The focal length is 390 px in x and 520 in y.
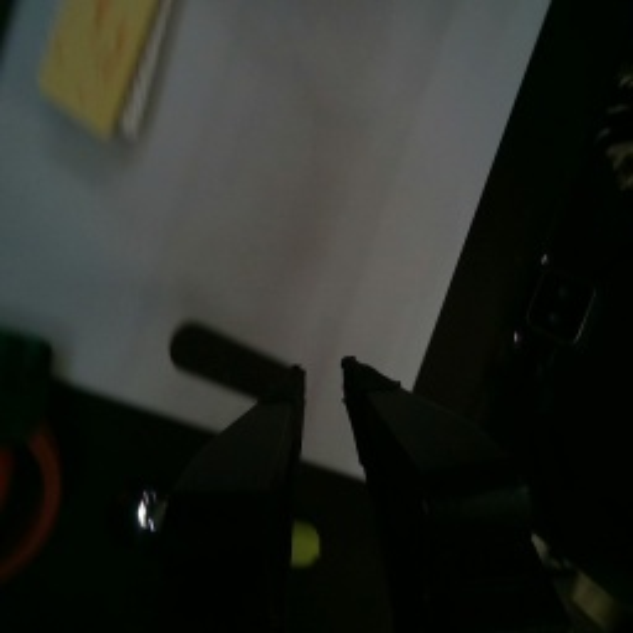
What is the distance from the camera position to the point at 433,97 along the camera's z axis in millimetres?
255

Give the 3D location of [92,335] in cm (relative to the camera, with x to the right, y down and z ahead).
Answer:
(-11.2, 0.6, 19.2)

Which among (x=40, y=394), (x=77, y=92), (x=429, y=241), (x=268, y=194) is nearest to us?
(x=77, y=92)

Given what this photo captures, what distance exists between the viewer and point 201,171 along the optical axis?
0.656 ft

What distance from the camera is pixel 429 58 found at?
0.247 m

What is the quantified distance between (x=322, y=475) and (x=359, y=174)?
0.160 metres

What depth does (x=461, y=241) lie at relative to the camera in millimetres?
292

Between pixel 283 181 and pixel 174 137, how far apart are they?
0.197 feet

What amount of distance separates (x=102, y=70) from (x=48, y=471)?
0.452 ft

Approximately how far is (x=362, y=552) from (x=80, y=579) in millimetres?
202

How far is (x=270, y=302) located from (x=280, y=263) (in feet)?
0.061

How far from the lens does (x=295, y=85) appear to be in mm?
213

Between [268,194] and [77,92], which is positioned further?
[268,194]

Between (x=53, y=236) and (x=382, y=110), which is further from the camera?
(x=382, y=110)

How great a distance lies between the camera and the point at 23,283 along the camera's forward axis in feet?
0.573

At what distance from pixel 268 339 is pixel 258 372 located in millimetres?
16

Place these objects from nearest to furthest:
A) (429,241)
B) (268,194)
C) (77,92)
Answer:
1. (77,92)
2. (268,194)
3. (429,241)

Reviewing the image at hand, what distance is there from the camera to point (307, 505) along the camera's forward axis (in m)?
0.281

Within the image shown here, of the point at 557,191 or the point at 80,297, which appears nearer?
the point at 80,297

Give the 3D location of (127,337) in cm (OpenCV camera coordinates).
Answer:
(-9.8, 0.7, 20.0)

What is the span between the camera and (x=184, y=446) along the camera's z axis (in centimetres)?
22.7

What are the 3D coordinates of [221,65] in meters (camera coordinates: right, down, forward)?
(-0.048, -0.096, 0.194)

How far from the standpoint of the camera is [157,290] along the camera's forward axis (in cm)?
20.2
